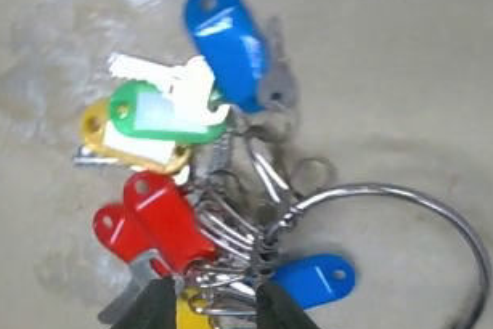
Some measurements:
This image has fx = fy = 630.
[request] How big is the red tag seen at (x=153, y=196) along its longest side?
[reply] 4.2cm.
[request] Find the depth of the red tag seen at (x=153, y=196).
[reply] 25.3cm.
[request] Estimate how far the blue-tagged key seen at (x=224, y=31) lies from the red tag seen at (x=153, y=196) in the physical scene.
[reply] 7.0cm.
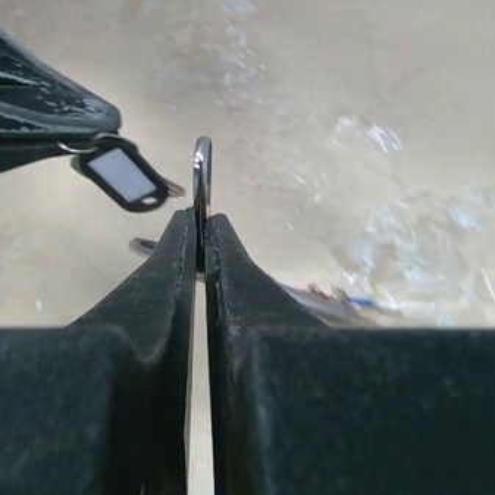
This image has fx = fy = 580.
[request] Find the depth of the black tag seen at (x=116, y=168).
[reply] 22.3cm.
